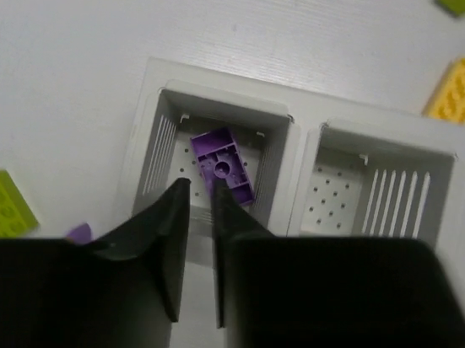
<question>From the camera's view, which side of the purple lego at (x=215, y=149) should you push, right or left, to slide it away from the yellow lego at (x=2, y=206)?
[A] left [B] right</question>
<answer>A</answer>
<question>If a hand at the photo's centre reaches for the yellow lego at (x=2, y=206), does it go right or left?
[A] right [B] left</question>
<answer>B</answer>
